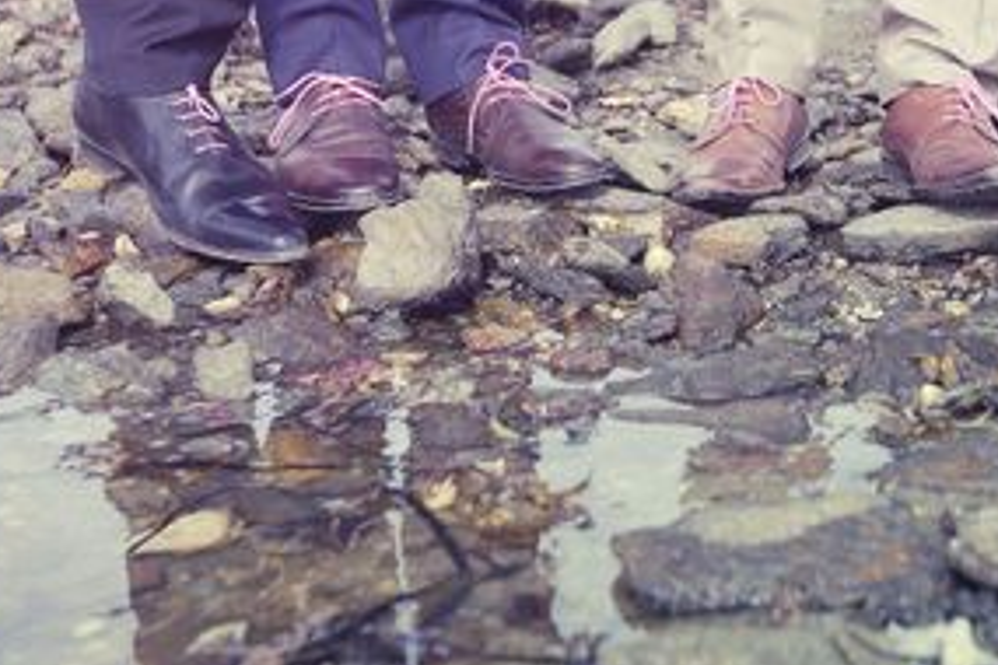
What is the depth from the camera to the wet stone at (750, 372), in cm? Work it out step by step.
Edges: (661, 390), (822, 360)
Physical size parallel to the image plane ≈ 18.7 cm
Apparent size = sqrt((822 - 661)^2 + (390 - 360)^2) = 164 px
Focal length ≈ 2040 px
Depth = focal length * physical size / apparent size = 2040 * 18.7 / 164 = 232.6 cm
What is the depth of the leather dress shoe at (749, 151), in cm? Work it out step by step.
Edges: (770, 82), (714, 207)
Physical size parallel to the image plane ≈ 19.4 cm
Apparent size = sqrt((770 - 714)^2 + (207 - 82)^2) = 137 px
Depth = focal length * physical size / apparent size = 2040 * 19.4 / 137 = 288.9 cm
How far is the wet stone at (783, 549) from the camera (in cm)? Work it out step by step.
Edges: (618, 560), (946, 553)
Physical size parallel to the image plane ≈ 28.6 cm
Apparent size = sqrt((946 - 618)^2 + (560 - 553)^2) = 328 px
Depth = focal length * physical size / apparent size = 2040 * 28.6 / 328 = 177.9 cm
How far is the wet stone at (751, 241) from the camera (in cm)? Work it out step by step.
Edges: (678, 253), (809, 233)
Physical size parallel to the image plane ≈ 17.7 cm
Apparent size = sqrt((809 - 678)^2 + (253 - 233)^2) = 133 px
Depth = focal length * physical size / apparent size = 2040 * 17.7 / 133 = 271.5 cm
